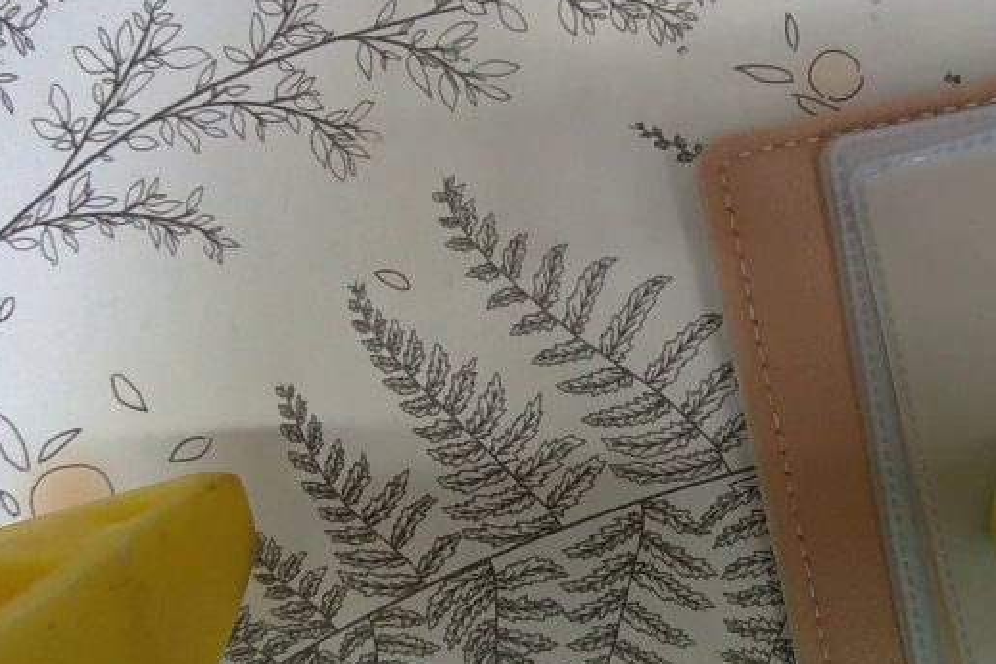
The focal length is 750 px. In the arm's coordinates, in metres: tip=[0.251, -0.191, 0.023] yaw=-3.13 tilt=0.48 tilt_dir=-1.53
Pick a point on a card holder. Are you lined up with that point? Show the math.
Card holder: pixel (872, 616)
Going straight down, the gripper lands at: (622, 477)
Error right in the picture ≈ 0.034 m
Error up in the picture ≈ -0.018 m
Picture right, in the arm's axes = (cos(yaw), sin(yaw)) = (cos(-3.13), sin(-3.13)) = (-1.000, -0.012)
Picture up, in the arm's axes = (-sin(yaw), cos(yaw)) = (0.012, -1.000)
Move = error right × picture right + error up × picture up = 0.034 × (-1.000, -0.012) + (-0.018) × (0.012, -1.000) = (-0.034, 0.018) m
New position = tip + move = (0.251, -0.191) + (-0.034, 0.018) = (0.217, -0.173) m
Length of the move = √((-0.034)² + 0.018²) = 0.038 m
Lined up (within 0.02 m)? 0.038 ≥ 0.02, so no
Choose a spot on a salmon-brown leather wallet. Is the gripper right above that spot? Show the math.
Salmon-brown leather wallet: pixel (760, 179)
Going straight down, the gripper lands at: (622, 477)
Error right in the picture ≈ 0.019 m
Error up in the picture ≈ 0.041 m
Picture right, in the arm's axes = (cos(yaw), sin(yaw)) = (cos(-3.13), sin(-3.13)) = (-1.000, -0.012)
Picture up, in the arm's axes = (-sin(yaw), cos(yaw)) = (0.012, -1.000)
Move = error right × picture right + error up × picture up = 0.019 × (-1.000, -0.012) + 0.041 × (0.012, -1.000) = (-0.019, -0.041) m
New position = tip + move = (0.251, -0.191) + (-0.019, -0.041) = (0.232, -0.232) m
Length of the move = √((-0.019)² + (-0.041)²) = 0.045 m
Lined up (within 0.02 m)? 0.045 ≥ 0.02, so no
